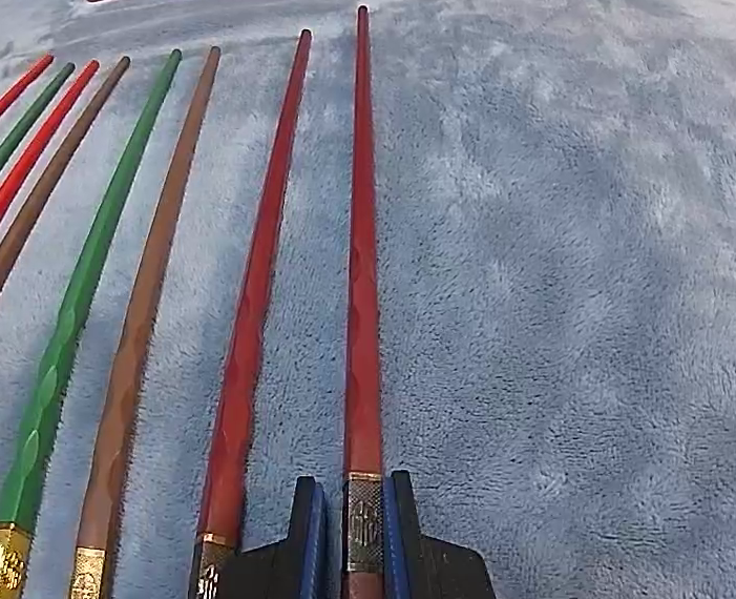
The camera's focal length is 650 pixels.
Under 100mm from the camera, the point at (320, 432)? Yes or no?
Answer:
No
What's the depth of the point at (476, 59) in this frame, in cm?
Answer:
About 22cm
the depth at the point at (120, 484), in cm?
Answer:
About 13cm
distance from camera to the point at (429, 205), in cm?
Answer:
About 17cm
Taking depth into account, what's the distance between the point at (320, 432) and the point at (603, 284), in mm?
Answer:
About 75mm
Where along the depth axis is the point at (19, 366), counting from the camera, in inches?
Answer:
About 6in
